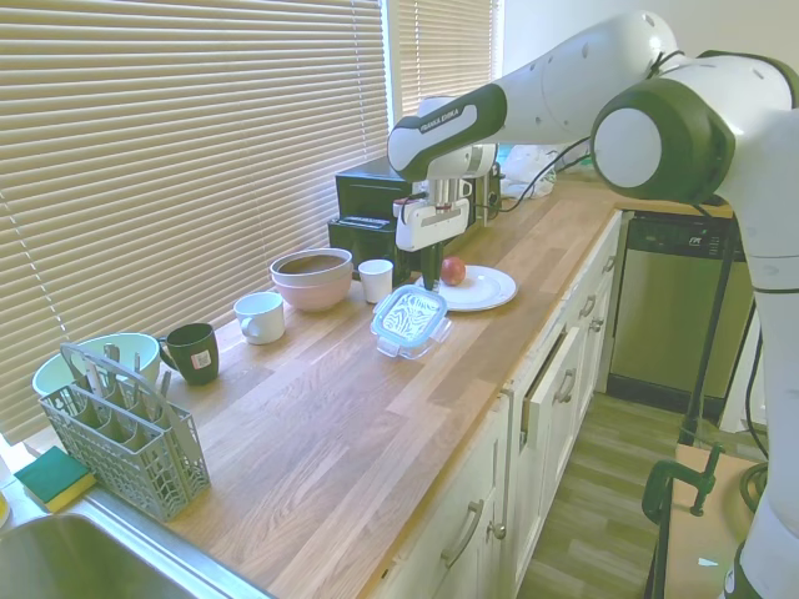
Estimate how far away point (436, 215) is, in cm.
91.1
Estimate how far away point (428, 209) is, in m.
0.883
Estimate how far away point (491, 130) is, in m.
0.612
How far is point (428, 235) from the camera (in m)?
0.902
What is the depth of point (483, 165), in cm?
79.3
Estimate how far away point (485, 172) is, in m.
0.813
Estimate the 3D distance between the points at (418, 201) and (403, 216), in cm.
4.8
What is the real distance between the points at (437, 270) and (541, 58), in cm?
46.2
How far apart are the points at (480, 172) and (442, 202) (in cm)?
10.1
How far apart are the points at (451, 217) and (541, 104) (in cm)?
39.6
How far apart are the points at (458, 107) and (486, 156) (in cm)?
15.9
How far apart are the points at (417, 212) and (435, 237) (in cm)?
8.0
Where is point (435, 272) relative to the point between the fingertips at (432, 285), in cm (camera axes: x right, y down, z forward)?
0.3, -2.4, -2.3
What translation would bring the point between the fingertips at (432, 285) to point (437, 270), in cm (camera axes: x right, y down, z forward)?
0.9, -2.9, -1.8
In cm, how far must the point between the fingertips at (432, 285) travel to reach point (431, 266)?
4.7
